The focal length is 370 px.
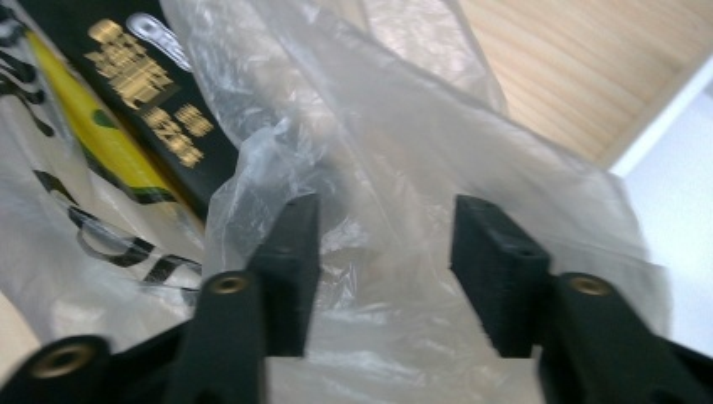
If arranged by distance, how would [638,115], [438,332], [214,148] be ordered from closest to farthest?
1. [214,148]
2. [438,332]
3. [638,115]

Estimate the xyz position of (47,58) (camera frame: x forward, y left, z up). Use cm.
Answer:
(16.4, 13.9, 6.5)

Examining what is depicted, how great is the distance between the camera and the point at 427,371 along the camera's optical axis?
0.556ft

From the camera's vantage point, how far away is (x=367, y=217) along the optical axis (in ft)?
0.592

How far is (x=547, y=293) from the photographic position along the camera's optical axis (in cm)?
7.2

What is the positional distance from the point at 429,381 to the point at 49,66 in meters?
0.224

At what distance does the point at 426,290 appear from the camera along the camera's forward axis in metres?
0.177

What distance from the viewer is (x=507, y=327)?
0.075m

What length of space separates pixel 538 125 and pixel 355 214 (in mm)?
117

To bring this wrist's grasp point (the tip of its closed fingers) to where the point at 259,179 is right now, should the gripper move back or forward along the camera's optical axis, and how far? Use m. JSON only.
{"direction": "forward", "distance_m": 0.033}

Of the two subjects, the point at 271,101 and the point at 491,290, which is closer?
the point at 491,290

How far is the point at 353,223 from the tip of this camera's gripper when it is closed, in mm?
68

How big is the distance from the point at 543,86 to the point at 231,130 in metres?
0.176

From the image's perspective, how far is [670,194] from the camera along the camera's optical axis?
191 mm

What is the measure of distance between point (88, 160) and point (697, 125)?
310 mm

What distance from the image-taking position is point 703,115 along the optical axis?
0.203 m

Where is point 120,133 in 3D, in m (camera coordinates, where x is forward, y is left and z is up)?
(0.156, 0.102, 0.029)

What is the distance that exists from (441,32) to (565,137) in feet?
0.306

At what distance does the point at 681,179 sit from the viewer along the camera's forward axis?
0.635 feet

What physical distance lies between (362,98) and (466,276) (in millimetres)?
119

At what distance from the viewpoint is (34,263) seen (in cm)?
17.1

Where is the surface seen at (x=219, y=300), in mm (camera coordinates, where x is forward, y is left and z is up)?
(63, 23, -17)

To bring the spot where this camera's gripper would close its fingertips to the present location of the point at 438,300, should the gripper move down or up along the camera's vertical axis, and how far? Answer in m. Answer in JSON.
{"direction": "down", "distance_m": 0.041}

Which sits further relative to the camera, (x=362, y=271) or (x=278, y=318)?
(x=362, y=271)

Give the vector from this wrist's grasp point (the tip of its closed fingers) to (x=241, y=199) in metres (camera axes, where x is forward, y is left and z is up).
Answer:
(0.027, 0.052, 0.007)

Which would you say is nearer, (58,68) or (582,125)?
(58,68)

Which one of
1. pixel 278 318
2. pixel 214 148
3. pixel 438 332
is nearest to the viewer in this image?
pixel 278 318
